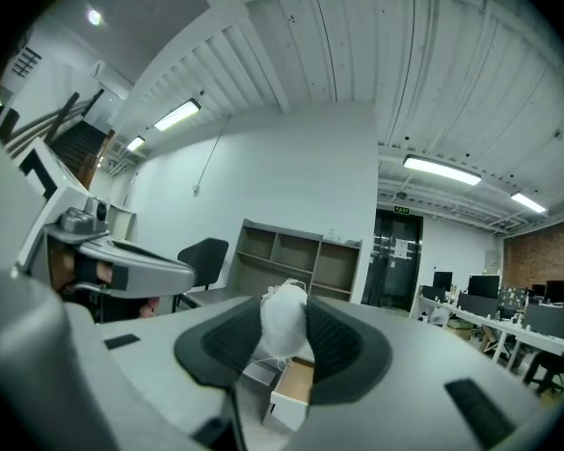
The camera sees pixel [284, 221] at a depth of 115.9cm.
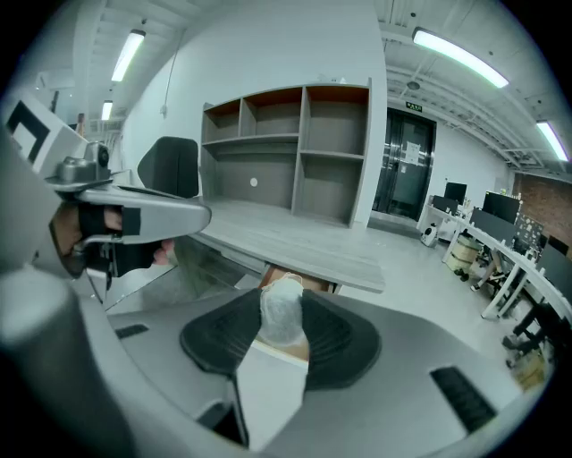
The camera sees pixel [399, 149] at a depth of 219.3cm.
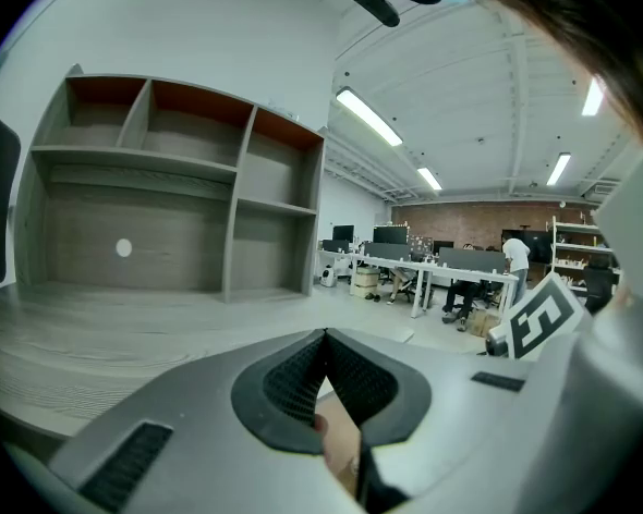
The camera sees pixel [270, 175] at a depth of 52.5cm.
